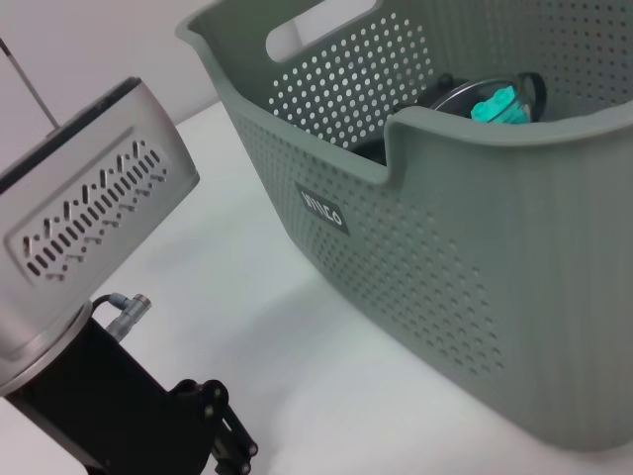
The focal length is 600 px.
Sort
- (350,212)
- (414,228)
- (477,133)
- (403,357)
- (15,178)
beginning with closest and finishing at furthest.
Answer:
(477,133) → (15,178) → (414,228) → (350,212) → (403,357)

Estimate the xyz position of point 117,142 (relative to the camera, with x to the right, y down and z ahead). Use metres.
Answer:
(-0.081, -0.039, 0.238)

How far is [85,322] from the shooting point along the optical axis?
24.8 cm

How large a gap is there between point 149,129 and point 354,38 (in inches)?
12.33

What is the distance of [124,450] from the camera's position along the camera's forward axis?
0.260m

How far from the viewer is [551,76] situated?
484mm

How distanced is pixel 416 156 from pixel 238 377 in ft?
0.820

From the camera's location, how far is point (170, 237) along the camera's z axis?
598 millimetres

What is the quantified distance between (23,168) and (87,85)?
0.585 meters

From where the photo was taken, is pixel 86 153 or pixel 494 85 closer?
pixel 86 153

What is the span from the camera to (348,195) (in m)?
0.305

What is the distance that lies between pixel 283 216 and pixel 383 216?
0.661 feet

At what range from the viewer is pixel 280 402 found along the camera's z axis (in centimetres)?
38.8

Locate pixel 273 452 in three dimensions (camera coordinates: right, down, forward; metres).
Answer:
(-0.029, 0.127, 0.360)

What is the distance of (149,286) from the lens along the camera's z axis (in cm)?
54.3

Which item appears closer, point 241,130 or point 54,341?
point 54,341

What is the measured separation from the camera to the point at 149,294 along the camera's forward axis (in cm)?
53.3

